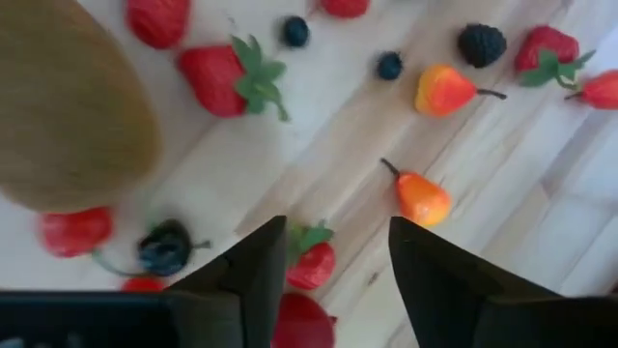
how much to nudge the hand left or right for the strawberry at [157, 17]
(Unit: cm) left: 6.8
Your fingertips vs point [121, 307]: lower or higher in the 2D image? Higher
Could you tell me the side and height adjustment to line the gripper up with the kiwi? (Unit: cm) left: 7.6, up: 3.5
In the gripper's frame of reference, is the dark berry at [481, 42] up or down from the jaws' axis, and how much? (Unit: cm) up: 6.5
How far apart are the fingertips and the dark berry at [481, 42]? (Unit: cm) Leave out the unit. 15.0
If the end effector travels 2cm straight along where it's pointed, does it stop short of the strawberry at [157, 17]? Yes
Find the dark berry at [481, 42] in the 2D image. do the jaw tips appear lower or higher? Lower
